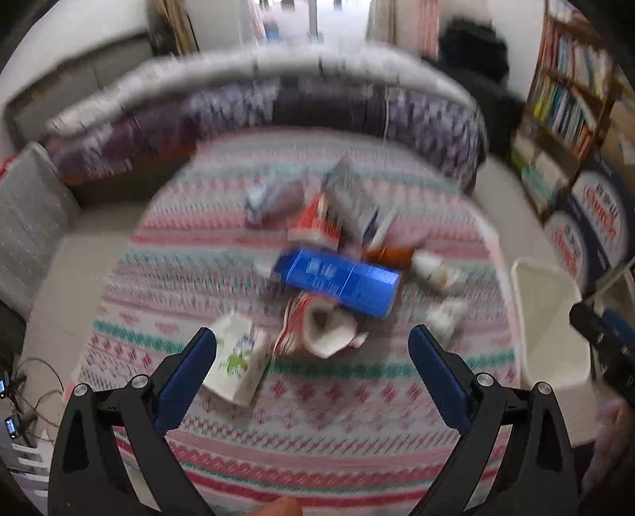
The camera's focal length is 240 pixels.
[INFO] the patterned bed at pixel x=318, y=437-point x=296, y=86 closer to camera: the patterned bed at pixel x=318, y=437
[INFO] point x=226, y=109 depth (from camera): 50 centimetres
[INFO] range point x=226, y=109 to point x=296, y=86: 19 centimetres
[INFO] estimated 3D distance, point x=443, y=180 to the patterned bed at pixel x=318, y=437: 47 centimetres
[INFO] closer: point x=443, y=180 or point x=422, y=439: point x=422, y=439
